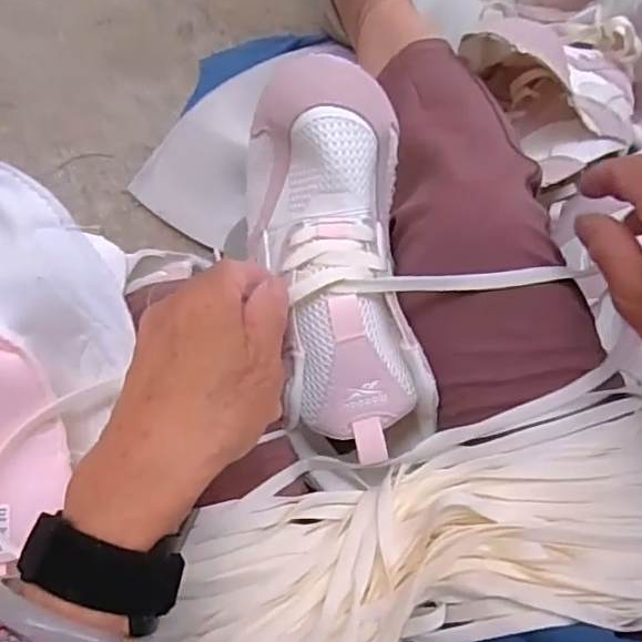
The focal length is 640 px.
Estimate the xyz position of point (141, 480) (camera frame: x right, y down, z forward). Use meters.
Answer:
(-0.064, 0.057, 0.224)

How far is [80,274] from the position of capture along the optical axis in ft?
0.99

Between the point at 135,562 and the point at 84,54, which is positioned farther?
the point at 84,54

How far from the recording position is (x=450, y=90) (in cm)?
48.0

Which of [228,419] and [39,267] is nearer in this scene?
[228,419]

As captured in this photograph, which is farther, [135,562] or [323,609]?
[323,609]

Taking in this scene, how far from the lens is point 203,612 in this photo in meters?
0.31

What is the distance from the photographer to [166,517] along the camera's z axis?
0.22 meters

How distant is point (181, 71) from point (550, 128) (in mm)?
404

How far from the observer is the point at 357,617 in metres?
0.32

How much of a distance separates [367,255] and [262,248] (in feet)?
0.22

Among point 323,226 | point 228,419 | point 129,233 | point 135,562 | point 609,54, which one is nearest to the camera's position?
point 135,562

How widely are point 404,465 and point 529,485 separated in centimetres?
6.7

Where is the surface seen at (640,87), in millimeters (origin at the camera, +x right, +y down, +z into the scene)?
(300, -219, 619)

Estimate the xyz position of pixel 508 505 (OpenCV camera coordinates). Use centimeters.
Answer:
(9.7, 9.6, 32.9)

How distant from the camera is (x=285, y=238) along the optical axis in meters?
0.35

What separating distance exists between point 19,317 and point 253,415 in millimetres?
132

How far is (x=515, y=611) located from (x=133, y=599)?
0.596 ft

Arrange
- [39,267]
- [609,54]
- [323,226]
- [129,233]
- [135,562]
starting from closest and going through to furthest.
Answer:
1. [135,562]
2. [39,267]
3. [323,226]
4. [609,54]
5. [129,233]

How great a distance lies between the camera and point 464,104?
0.47 meters

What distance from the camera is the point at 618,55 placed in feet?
1.88

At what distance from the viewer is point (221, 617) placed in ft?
1.01

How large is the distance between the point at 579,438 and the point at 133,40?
0.64 m
